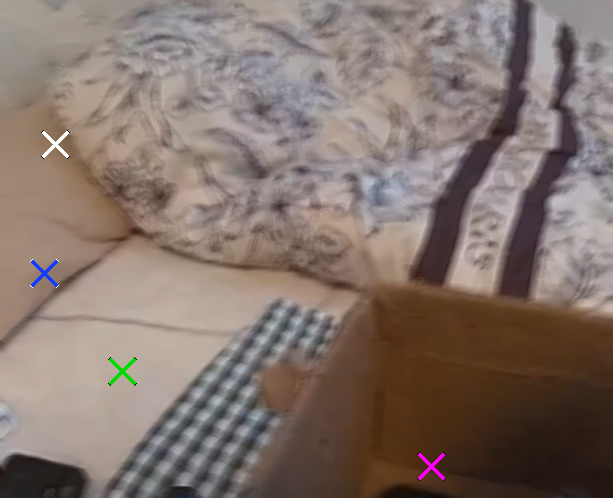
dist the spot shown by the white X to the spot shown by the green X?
399 millimeters.
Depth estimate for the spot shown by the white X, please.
693 millimeters.
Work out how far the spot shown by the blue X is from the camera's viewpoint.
590 millimeters.
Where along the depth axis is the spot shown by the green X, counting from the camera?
464 millimeters.
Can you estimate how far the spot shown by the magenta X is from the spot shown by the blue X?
495 millimeters.
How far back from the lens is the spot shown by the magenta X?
334 millimeters.
